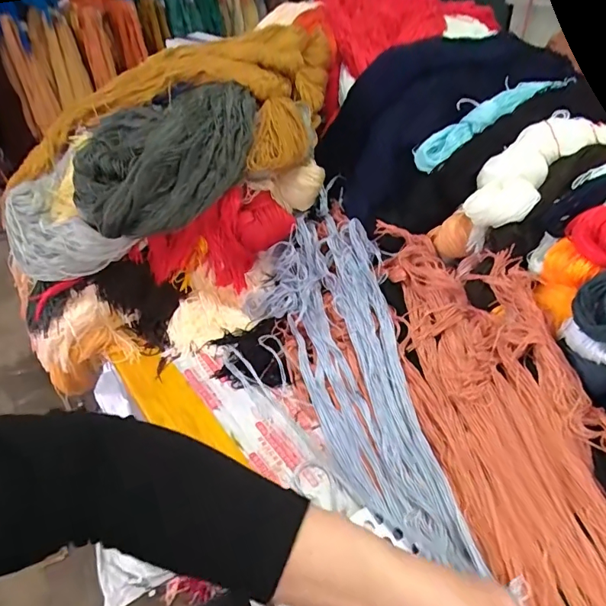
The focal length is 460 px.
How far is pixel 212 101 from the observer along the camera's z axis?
2.028ft

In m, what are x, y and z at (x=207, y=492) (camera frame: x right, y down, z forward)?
(-0.074, 0.146, 0.358)

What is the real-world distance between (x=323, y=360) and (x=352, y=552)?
0.964 ft

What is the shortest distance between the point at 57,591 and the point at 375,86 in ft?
4.029

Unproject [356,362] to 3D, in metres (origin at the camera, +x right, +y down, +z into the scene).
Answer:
(0.064, 0.070, 0.550)

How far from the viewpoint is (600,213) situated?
0.436 metres

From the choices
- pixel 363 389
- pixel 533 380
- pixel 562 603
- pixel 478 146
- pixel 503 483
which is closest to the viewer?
pixel 562 603

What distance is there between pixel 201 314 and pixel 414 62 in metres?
0.468

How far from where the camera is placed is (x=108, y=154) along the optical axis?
55.2cm

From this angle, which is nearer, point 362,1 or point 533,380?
point 533,380

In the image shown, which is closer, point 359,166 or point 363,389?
point 363,389

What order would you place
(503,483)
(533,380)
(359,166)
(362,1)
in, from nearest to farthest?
(503,483), (533,380), (359,166), (362,1)

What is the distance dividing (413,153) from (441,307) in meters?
0.218

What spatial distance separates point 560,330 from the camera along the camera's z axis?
47.6cm

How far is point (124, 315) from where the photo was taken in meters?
0.628

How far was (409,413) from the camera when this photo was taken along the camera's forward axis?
48.8 centimetres

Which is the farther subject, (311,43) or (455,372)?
(311,43)

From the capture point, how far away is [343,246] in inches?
24.81

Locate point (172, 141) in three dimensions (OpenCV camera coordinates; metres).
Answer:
(-0.158, -0.195, 0.560)

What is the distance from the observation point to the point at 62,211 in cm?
59.2

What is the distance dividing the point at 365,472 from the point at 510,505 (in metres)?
0.134

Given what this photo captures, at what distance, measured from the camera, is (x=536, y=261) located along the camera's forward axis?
0.515 metres

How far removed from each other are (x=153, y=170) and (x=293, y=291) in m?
0.238
